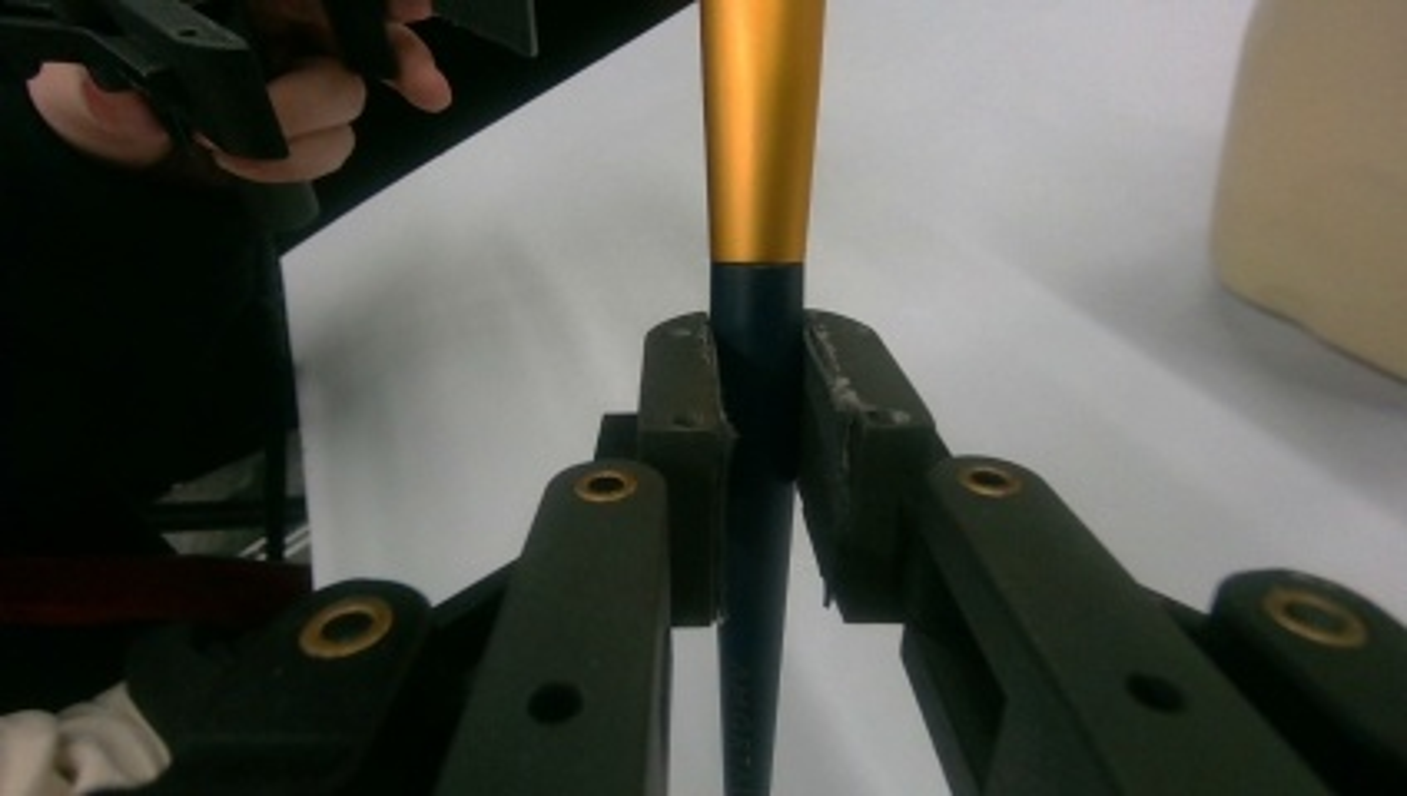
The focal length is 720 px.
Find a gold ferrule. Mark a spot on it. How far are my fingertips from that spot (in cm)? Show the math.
Where the fingertips would meet: pixel (758, 453), depth: about 11.2 cm
Gold ferrule: pixel (764, 38), depth: about 7.6 cm
Ahead = object depth - fingertip depth = 7.6 - 11.2 = -3.6 cm
Right of the fingertips: about -0.2 cm
Down from the fingertips: about -4.6 cm
Straight-line distance = sqrt(ahead^2 + right^2 + down^2) = sqrt((-3.6)^2 + (-0.2)^2 + (-4.6)^2) = 5.8 cm
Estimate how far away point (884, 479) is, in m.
0.078
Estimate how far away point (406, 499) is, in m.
0.284
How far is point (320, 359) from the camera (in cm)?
37.5
